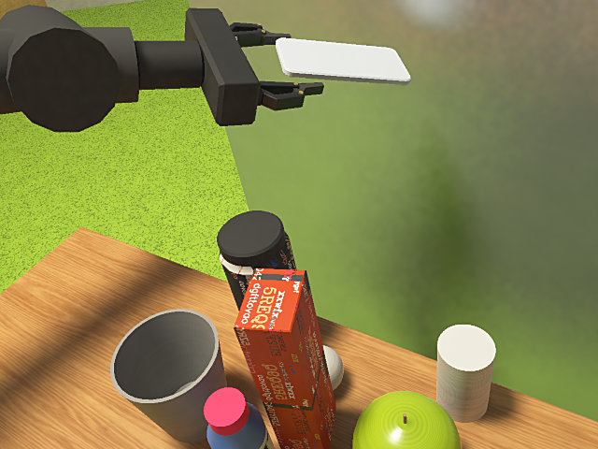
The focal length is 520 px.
range to the bottle seen at [234, 422] (centimetres) ... 36.1
range to the phone seen at [341, 62] (centimetres) ... 57.8
range to the cylinder seen at [464, 371] (centimetres) ... 38.8
range to the point at [169, 370] (centimetres) ... 48.7
